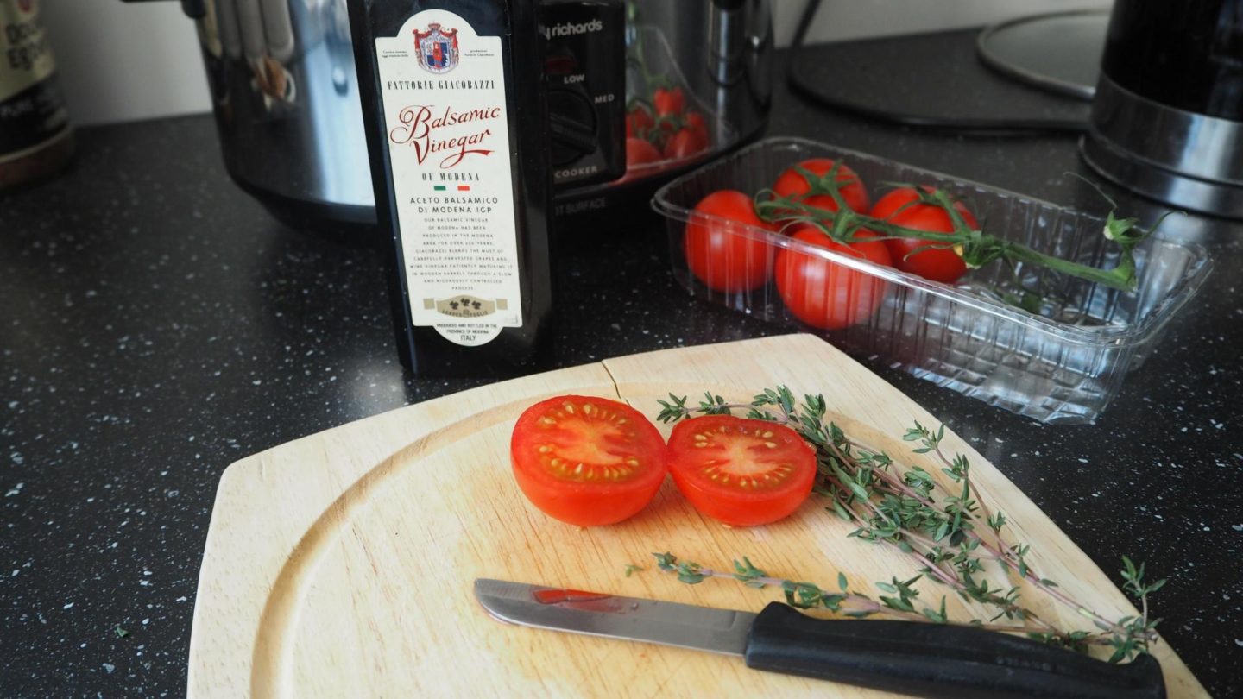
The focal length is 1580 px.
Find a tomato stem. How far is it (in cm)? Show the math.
Location: (956, 242)
Endpoints: (754, 200), (1135, 264)
Apparent size = sqrt((1135 - 754)^2 + (264 - 200)^2) = 386 px
True size ≈ 16.0 cm
Depth = focal length * true size / apparent size = 1580 * 16.0 / 386 = 65.5 cm
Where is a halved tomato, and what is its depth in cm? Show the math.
Location: (587, 459)
Endpoints: (510, 443), (664, 474)
Apparent size = sqrt((664 - 510)^2 + (474 - 443)^2) = 157 px
True size ≈ 5.5 cm
Depth = focal length * true size / apparent size = 1580 * 5.5 / 157 = 55.4 cm
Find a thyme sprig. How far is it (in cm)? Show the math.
Location: (914, 532)
Endpoints: (660, 405), (1152, 639)
Apparent size = sqrt((1152 - 660)^2 + (639 - 405)^2) = 545 px
True size ≈ 19.0 cm
Depth = focal length * true size / apparent size = 1580 * 19.0 / 545 = 55.1 cm
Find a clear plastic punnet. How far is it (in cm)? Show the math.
Location: (971, 307)
Endpoints: (653, 203), (1160, 337)
Apparent size = sqrt((1160 - 653)^2 + (337 - 203)^2) = 524 px
True size ≈ 21.7 cm
Depth = focal length * true size / apparent size = 1580 * 21.7 / 524 = 65.4 cm
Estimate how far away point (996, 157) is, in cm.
86.5
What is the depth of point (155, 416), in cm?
64.9
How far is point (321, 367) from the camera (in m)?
0.679
